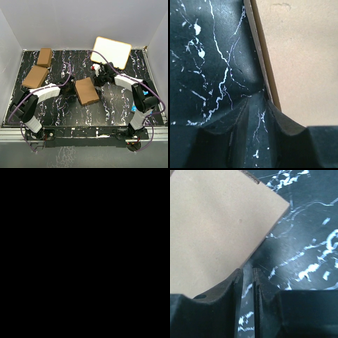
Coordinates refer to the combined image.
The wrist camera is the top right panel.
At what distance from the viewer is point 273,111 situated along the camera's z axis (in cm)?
10.4

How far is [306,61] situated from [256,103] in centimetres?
7.8

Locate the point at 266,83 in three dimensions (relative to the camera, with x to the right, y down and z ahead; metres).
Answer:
(0.014, -0.001, 0.162)

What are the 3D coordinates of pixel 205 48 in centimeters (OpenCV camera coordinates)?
(-4.7, -3.4, 13.4)

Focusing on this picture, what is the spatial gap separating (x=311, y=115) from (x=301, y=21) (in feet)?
0.352

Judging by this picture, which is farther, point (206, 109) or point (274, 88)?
point (206, 109)

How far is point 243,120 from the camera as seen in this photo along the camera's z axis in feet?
0.346

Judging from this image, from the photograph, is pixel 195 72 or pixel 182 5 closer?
pixel 182 5

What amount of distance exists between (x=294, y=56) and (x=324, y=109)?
8.5 centimetres

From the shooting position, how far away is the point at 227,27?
0.133 metres

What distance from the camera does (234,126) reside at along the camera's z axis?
0.076 m

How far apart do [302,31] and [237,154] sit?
111 mm

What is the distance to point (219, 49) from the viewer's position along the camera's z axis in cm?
13.8

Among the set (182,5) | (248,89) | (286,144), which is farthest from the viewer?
(248,89)

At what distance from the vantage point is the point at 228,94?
158 millimetres

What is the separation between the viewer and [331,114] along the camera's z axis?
17.4 centimetres

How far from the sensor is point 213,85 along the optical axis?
149mm
